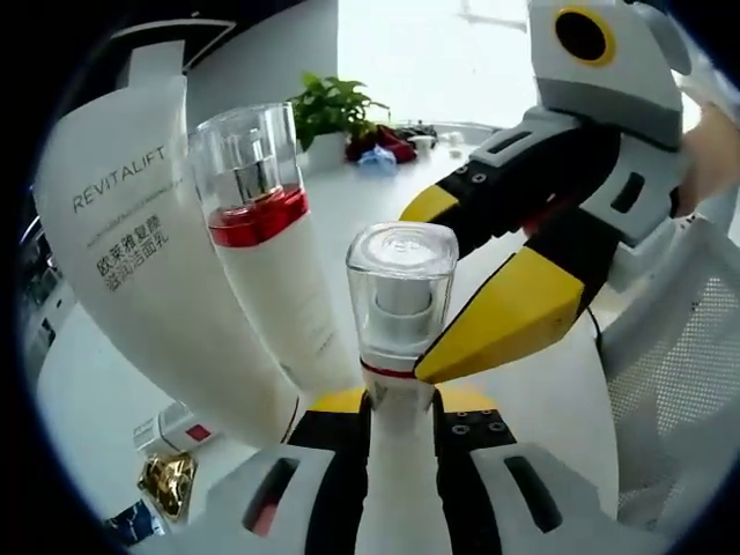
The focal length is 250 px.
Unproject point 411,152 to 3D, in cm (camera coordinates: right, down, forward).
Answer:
(6.0, -44.9, 74.3)

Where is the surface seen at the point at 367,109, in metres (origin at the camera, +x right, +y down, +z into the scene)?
(-0.092, -0.612, 0.692)

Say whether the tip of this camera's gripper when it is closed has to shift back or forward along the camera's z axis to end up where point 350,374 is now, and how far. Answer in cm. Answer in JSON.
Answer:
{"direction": "forward", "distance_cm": 3.7}

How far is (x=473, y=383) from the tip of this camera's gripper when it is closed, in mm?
70

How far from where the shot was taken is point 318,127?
60.8cm

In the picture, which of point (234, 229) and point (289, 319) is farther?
point (289, 319)

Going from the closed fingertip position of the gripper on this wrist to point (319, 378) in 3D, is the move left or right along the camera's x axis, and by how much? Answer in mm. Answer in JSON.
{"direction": "left", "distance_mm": 39}

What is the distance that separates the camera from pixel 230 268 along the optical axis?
74 mm

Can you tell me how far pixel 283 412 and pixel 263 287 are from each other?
62mm

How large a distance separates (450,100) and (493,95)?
36.3cm

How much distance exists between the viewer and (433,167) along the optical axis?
70.9 centimetres

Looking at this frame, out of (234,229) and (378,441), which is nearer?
(234,229)

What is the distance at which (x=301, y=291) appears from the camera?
0.318 feet

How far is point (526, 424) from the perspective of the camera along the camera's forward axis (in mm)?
126

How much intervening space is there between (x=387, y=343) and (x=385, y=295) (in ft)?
0.05

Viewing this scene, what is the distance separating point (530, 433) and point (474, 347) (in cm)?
12.5

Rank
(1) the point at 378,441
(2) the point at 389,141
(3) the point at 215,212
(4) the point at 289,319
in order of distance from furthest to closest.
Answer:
(2) the point at 389,141 > (1) the point at 378,441 > (4) the point at 289,319 > (3) the point at 215,212

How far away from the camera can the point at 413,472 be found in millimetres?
111

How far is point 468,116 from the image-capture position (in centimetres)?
159.0

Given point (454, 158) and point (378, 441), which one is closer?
point (378, 441)

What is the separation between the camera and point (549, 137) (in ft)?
0.25

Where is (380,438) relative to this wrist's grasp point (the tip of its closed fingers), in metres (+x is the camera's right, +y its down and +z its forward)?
(-0.005, 0.043, 0.004)

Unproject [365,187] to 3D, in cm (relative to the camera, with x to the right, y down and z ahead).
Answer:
(-6.3, -22.2, 53.0)

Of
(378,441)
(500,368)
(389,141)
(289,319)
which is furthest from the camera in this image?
(389,141)

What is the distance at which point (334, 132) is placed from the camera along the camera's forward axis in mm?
659

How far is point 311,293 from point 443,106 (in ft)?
6.97

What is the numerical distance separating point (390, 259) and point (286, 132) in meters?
0.07
